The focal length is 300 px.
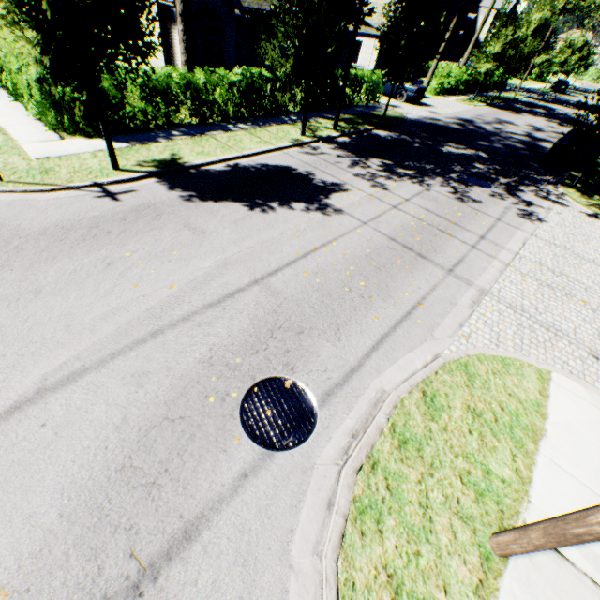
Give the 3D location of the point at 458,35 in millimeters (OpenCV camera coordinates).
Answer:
(25541, -42568, 48219)

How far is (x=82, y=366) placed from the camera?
176 inches

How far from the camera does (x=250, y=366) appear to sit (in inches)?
193

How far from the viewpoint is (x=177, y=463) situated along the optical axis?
375 cm

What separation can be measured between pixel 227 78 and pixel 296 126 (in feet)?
11.8

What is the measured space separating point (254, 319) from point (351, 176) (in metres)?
7.91

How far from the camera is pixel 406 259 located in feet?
25.5

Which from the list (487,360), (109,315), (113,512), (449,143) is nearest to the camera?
(113,512)

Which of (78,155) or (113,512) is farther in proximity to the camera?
(78,155)

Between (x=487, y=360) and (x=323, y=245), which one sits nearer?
(x=487, y=360)

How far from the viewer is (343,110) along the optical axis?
18031 millimetres

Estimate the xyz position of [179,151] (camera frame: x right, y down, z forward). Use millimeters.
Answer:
(-4113, -5073, 10242)

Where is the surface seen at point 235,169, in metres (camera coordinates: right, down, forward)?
(-2.18, -4.43, 10.17)

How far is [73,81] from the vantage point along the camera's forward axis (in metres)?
7.34

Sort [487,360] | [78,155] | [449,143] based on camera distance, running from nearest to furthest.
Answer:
[487,360], [78,155], [449,143]

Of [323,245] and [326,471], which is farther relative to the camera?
[323,245]

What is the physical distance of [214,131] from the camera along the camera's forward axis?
39.8ft

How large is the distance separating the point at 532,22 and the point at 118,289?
138 ft

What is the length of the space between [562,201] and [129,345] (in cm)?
1660

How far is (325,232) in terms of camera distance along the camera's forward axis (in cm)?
809

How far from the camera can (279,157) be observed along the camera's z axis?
11539 millimetres

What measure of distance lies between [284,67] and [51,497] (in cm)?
1348

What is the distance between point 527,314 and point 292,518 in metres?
6.62
